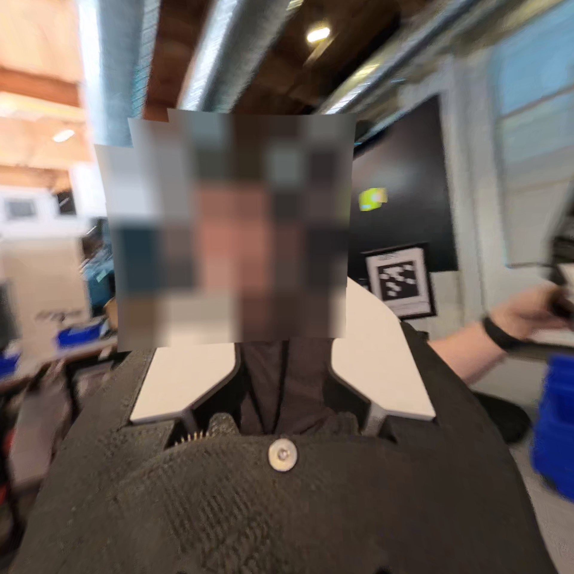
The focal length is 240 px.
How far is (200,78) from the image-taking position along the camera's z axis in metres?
2.045

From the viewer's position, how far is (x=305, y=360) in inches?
20.26

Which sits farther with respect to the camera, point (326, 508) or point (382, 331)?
point (382, 331)

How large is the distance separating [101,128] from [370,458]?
351.1 centimetres

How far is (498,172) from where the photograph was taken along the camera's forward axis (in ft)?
7.397

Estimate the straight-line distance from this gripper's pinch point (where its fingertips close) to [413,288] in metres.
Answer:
0.969

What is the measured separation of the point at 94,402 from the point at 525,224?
10.256 feet

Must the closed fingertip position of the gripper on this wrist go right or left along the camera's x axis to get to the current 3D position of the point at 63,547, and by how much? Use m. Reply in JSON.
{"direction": "left", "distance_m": 0.036}

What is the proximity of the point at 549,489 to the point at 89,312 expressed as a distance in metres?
5.281

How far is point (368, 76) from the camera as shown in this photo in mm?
2333

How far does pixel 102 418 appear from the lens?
6.0cm

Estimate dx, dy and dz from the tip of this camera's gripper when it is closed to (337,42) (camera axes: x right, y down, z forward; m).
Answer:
(0.554, -2.655, 2.481)

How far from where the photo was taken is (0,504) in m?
1.429

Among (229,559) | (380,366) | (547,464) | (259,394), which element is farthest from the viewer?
(259,394)

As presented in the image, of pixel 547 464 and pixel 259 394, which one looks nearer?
pixel 547 464

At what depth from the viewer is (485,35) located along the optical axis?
2158 mm

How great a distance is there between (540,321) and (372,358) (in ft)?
1.267

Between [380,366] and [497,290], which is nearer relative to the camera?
[380,366]

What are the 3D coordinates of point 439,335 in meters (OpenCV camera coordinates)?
(1.686, 0.542, 2.671)

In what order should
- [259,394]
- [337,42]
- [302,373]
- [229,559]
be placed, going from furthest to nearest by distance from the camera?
[337,42] → [302,373] → [259,394] → [229,559]

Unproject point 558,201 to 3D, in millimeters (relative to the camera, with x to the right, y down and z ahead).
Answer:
(2266, -709, 2007)

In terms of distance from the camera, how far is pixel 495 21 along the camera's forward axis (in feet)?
6.873

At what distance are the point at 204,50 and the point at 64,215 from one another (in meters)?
3.961

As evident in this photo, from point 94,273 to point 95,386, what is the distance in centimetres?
317.1

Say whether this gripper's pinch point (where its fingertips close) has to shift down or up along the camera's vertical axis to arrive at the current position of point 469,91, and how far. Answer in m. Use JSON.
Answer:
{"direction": "up", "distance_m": 1.855}

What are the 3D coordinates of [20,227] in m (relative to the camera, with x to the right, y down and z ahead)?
(-4.278, -0.958, 3.870)

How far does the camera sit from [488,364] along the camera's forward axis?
356 mm
